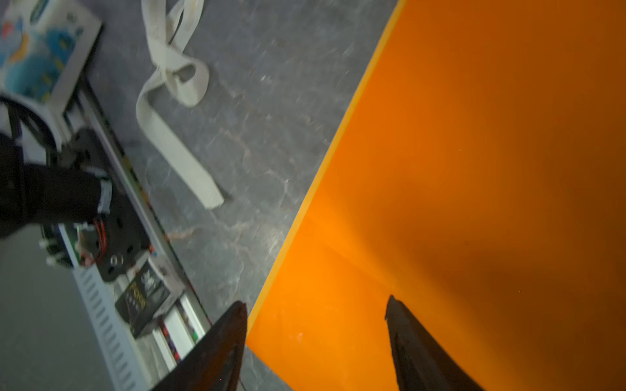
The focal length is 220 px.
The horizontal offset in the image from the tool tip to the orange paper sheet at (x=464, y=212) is 4.6 in to the right.
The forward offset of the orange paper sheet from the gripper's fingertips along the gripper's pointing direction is 3.3 in.
